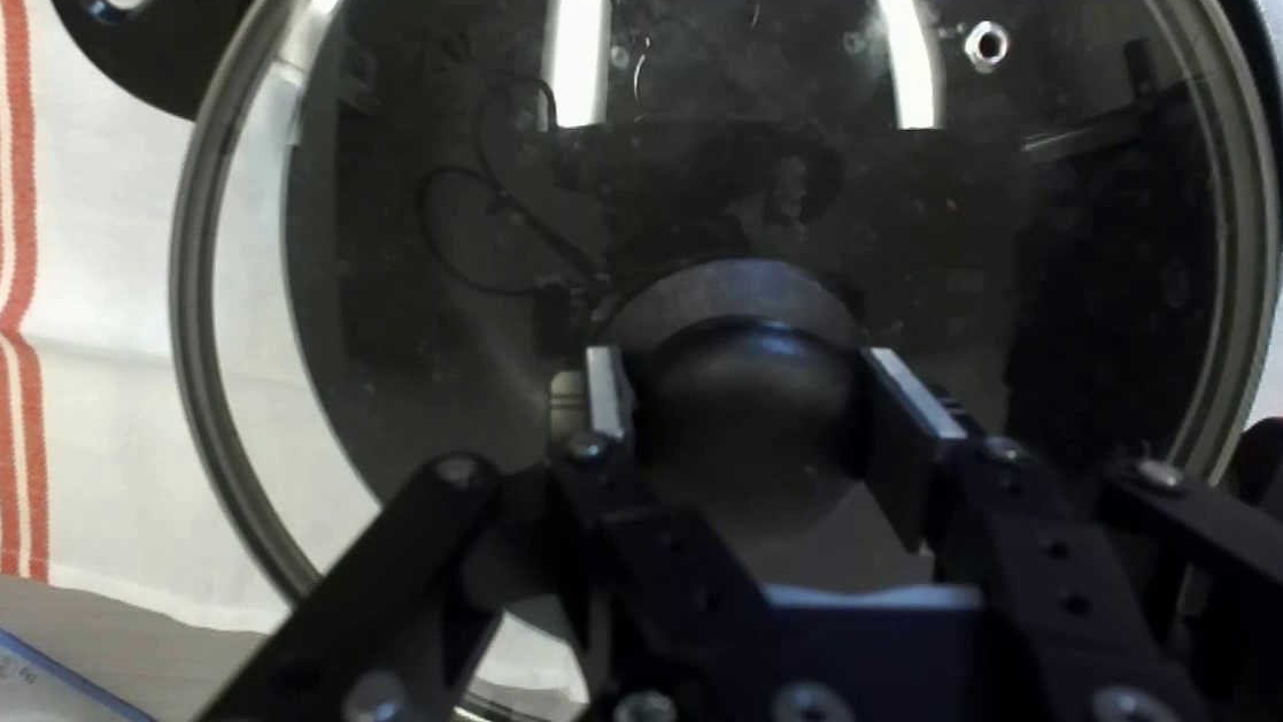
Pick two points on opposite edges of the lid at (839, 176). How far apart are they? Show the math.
Actual span ≈ 25.3 cm
Endpoints: (177, 263), (1263, 121)
Span in pixels = sqrt((1263 - 177)^2 + (263 - 121)^2) = 1095 px
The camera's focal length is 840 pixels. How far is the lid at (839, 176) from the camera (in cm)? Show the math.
Depth = focal length * actual span / span in pixels = 840 * 25.3 / 1095 = 19.4 cm
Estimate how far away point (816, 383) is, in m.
0.151
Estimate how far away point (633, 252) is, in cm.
20.2
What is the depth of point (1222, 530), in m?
0.106
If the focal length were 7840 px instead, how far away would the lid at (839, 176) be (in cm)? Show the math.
Depth = focal length * actual span / span in pixels = 7840 * 25.3 / 1095 = 181.1 cm
